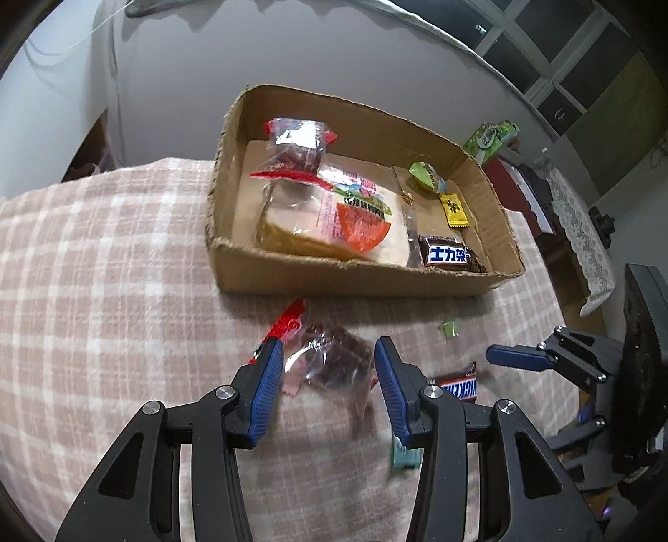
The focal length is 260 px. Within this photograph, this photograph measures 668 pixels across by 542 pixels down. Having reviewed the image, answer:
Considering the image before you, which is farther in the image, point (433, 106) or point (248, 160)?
point (433, 106)

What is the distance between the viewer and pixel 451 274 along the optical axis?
147 millimetres

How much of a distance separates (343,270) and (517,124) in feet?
3.353

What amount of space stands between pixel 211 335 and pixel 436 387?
0.127m

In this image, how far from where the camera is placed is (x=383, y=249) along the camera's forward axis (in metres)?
0.166

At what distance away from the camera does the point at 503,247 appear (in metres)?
0.213

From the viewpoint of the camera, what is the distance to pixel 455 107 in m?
0.582

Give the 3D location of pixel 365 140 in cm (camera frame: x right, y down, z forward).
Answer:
(3.7, -14.0, 23.5)

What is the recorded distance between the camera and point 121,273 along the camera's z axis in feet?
0.437

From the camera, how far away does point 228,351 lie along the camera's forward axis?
0.470 ft

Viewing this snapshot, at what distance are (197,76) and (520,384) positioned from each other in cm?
77.2

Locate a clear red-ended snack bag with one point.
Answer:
(329,362)

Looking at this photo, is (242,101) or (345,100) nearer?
(242,101)

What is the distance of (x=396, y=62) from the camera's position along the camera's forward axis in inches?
17.43

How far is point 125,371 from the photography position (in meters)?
0.112

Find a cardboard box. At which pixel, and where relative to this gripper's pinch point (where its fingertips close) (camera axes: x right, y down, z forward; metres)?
[346, 277], offset (0.009, -0.035, 0.006)

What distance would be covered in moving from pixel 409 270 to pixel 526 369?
135mm

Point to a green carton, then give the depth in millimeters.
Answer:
[491, 139], 637 millimeters

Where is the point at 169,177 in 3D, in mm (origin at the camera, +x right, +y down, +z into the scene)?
(-134, -84, 174)

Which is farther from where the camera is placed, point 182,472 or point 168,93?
point 168,93
